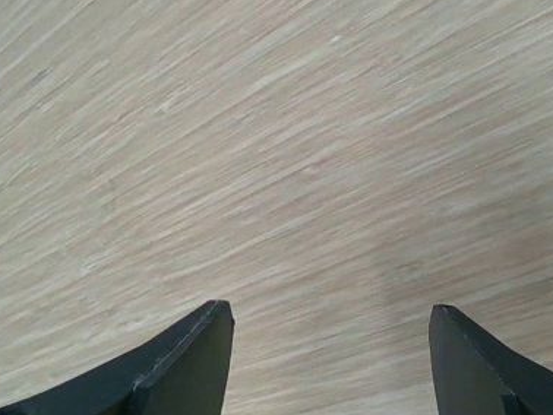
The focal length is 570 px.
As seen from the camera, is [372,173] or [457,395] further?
[372,173]

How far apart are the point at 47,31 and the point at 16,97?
4.7cm

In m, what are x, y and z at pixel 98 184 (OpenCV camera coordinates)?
(-0.099, -0.012, 0.334)

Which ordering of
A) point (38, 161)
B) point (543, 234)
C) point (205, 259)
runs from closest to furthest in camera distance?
point (543, 234) → point (205, 259) → point (38, 161)

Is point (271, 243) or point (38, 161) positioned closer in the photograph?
point (271, 243)

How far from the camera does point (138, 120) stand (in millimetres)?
320

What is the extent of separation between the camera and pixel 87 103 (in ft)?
1.141

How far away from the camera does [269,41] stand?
27.2 cm

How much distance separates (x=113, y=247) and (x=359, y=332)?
0.512 feet

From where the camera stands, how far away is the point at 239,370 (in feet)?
0.858

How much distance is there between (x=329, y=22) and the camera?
9.98 inches

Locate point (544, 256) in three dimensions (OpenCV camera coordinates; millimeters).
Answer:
(93, 17, 189)

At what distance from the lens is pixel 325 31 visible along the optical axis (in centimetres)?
25.4

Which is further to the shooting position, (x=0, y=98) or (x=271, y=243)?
(x=0, y=98)

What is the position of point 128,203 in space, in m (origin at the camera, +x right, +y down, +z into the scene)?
(-0.079, -0.001, 0.318)

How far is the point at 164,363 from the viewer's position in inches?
4.03

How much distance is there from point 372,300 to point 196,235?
0.329 ft

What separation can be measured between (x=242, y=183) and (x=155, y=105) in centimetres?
7.5

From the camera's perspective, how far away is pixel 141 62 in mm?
324

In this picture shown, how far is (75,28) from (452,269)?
27.2cm

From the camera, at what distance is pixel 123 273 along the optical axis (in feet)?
1.033

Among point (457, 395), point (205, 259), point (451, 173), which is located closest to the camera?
point (457, 395)
